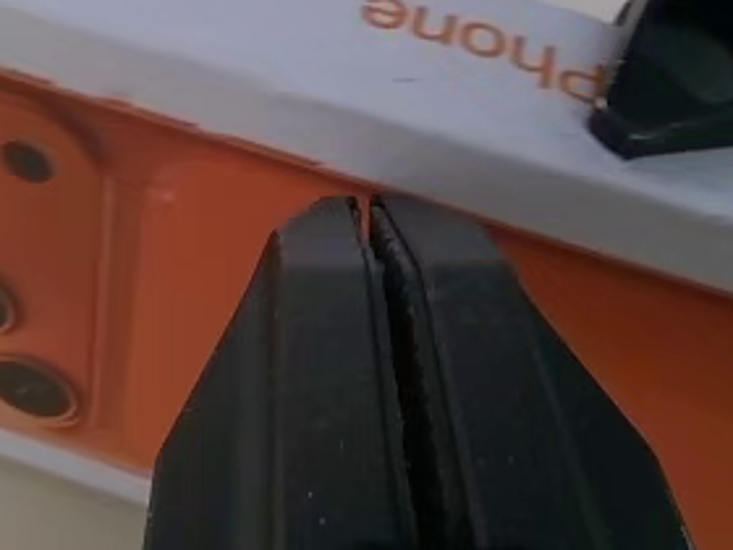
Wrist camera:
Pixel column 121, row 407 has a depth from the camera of 14.8 cm.
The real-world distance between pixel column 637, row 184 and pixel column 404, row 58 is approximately 2.6 cm.
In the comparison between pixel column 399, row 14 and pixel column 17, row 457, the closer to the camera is pixel column 399, row 14.
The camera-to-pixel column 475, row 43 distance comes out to 11.1 cm.
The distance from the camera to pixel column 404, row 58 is 10.7 cm.
